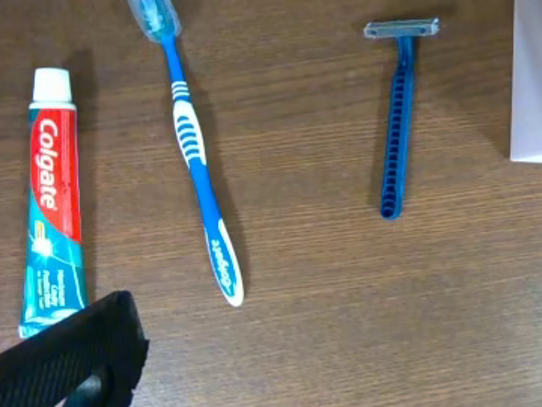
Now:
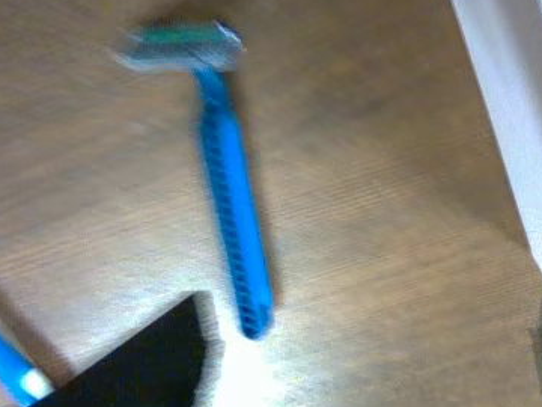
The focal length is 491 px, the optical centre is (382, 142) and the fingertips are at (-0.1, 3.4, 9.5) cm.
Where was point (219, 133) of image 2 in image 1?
[405, 78]
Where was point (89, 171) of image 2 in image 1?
[311, 92]
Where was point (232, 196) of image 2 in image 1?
[402, 117]
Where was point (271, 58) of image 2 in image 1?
[438, 52]
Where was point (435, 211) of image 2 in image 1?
[513, 161]
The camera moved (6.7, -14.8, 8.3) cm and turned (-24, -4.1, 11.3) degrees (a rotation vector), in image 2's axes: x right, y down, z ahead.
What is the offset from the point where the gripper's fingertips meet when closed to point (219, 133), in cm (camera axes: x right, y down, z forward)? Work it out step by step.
Match in image 1: (405, 78)
Lens distortion: small
Without the rotation = (405, 78) rotated by (24, 4.1, -11.3) degrees = (409, -166)
Parallax in y = -166 - 133 = -299 px
Pixels from centre = -166 - 142 = -308 px
Depth = (focal length * move down - pixels from centre * move ahead) / parallax = (491 * (-14.8) - (-308) * 8.3) / (-299) = (-7266.8 - (-2556.4)) / (-299) = -4710.4 / (-299) = 15.8 cm
Right of the camera = (x - centre x) * depth / focal length = (219 - 382) * 15.8 / 491 = -5.2 cm
Down from the camera = (y - centre y) * depth / focal length = (133 - 142) * 15.8 / 491 = -0.3 cm
Offset = (right, down, depth) - fingertips = (-5.2, -0.3, 15.8) - (-0.1, 3.4, 9.5) = (-5.1, -3.7, 6.3) cm
Between the fingers? no
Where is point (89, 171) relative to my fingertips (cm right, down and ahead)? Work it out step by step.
Match in image 1: (311, 92)
Lens distortion: small
Without the rotation = (311, 92) rotated by (24, 4.1, -11.3) degrees = (308, -122)
Parallax in y = -122 - 171 = -293 px
Pixels from centre = -122 - 142 = -264 px
Depth = (focal length * move down - pixels from centre * move ahead) / parallax = (491 * (-14.8) - (-264) * 8.3) / (-293) = (-7266.8 - (-2191.2)) / (-293) = -5075.6 / (-293) = 17.3 cm
Right of the camera = (x - centre x) * depth / focal length = (89 - 382) * 17.3 / 491 = -10.3 cm
Down from the camera = (y - centre y) * depth / focal length = (171 - 142) * 17.3 / 491 = 1.0 cm
Offset = (right, down, depth) - fingertips = (-10.3, 1.0, 17.3) - (-0.1, 3.4, 9.5) = (-10.2, -2.4, 7.8) cm
Between the fingers? no
